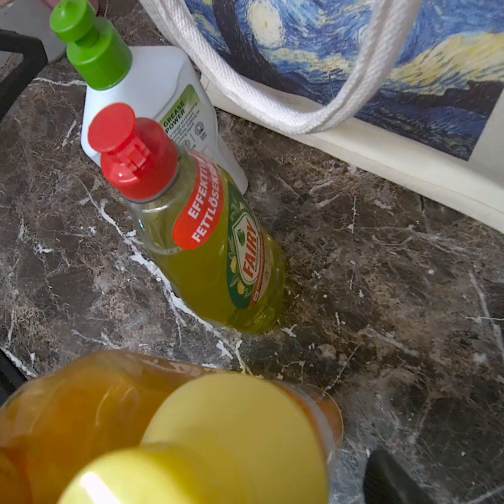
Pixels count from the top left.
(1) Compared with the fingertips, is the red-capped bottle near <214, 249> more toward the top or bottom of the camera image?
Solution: top
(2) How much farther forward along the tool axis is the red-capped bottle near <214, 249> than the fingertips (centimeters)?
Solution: 9.7
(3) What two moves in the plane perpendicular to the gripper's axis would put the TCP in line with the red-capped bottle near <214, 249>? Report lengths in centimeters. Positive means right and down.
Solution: (-1.8, -2.3)
